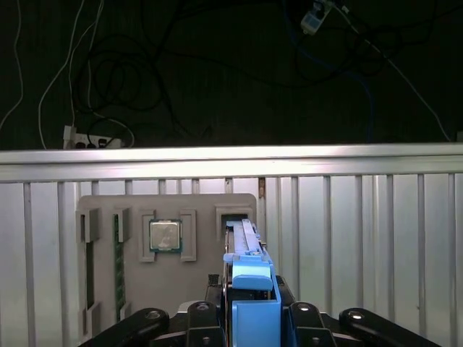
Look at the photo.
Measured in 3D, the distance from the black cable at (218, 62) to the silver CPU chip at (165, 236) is 1019 millimetres.
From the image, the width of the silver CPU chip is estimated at 34 millimetres.
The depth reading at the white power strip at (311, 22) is 1179 millimetres.
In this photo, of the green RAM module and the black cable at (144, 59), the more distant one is the black cable.
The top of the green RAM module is 30 millimetres above the tabletop.
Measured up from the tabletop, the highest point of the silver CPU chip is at 22 millimetres.
